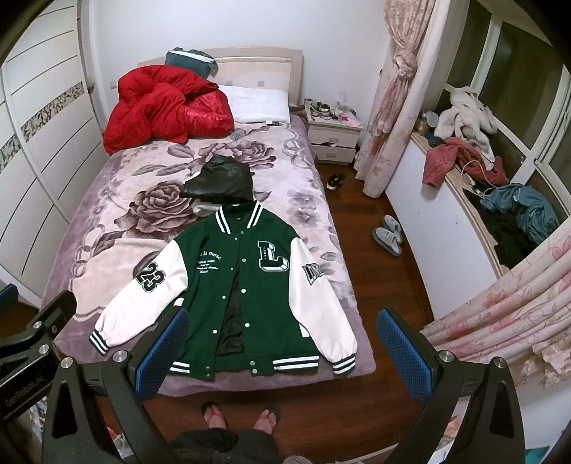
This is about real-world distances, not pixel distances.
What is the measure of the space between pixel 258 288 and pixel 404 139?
1.323m

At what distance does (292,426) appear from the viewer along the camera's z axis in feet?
2.306

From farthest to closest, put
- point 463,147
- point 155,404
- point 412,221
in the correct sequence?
point 412,221 > point 463,147 > point 155,404

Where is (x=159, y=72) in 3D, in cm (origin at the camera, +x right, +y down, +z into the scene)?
(-86.2, -111.9, 106.2)

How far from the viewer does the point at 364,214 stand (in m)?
1.562

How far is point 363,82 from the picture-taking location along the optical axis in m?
1.543

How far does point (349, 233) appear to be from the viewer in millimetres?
1436

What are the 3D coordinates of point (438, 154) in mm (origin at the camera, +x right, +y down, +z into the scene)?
(894, -466, 1032)

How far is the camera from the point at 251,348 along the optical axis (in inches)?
21.17

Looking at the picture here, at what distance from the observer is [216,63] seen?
1281 mm

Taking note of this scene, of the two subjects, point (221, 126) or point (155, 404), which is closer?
point (155, 404)

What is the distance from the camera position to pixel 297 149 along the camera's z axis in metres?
1.241

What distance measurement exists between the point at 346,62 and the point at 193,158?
1.439 metres

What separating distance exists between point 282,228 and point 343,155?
1266mm

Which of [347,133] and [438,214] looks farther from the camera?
[347,133]

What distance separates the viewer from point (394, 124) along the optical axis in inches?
47.95

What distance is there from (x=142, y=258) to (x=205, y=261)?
285mm

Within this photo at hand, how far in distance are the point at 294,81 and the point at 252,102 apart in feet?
1.380

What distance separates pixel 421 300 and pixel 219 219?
1.263 meters

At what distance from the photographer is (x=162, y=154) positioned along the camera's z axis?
1.136 metres

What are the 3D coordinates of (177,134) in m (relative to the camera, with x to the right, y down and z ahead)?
(-0.666, -0.614, 1.180)

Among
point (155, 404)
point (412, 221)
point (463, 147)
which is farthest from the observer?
point (412, 221)

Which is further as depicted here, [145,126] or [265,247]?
[145,126]
